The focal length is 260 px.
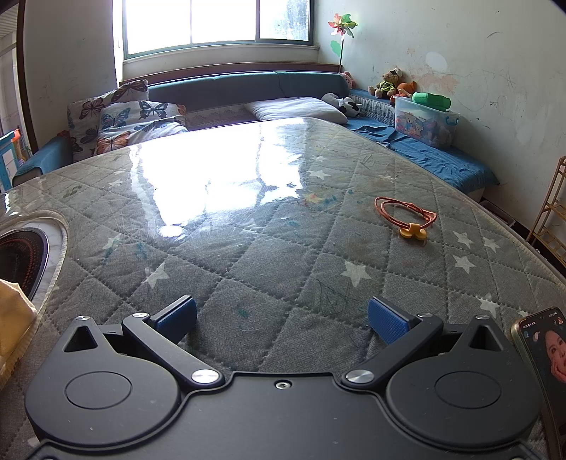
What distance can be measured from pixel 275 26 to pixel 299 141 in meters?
3.036

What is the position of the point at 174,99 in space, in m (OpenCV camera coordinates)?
(-0.756, -0.938, 1.607)

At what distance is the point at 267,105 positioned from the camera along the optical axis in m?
1.787

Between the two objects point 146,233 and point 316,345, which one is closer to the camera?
point 316,345

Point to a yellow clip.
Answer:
(407, 218)

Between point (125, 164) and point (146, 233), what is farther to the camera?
point (125, 164)

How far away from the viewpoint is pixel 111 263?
18.6 centimetres

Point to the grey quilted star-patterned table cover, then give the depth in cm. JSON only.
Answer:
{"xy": [283, 248], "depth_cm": 20.6}

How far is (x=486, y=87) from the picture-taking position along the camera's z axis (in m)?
1.253

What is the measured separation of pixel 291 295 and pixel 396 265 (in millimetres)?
85

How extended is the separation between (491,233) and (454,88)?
2.014 meters

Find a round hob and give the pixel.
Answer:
(21, 248)

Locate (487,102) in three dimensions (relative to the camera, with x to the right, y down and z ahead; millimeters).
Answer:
(1480, -925, 1295)

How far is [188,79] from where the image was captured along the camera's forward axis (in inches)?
64.14

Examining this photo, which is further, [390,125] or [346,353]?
[390,125]

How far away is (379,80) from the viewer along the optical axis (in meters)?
2.134

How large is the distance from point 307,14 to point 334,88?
1.448 meters

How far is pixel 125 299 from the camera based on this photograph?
0.505 ft

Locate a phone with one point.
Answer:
[545, 357]

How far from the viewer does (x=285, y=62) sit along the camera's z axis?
7.180ft

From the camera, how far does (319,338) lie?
0.462ft
